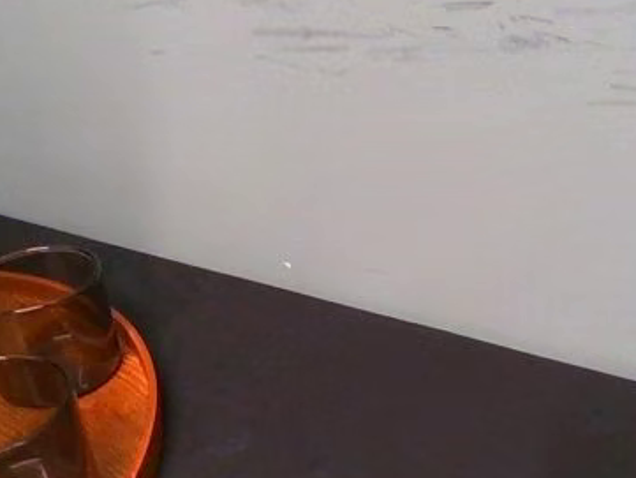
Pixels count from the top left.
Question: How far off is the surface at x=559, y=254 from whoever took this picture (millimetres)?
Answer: The depth is 372 mm.

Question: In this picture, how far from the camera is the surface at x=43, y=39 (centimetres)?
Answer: 50.5 cm, roughly.

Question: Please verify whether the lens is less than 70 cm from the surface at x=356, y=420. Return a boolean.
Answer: True

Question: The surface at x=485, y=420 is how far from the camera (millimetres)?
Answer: I'd say 339 mm.

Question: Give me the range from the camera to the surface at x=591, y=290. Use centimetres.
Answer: Looks like 37.0 cm.

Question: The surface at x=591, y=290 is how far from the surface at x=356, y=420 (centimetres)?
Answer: About 14.7 cm, straight-line.

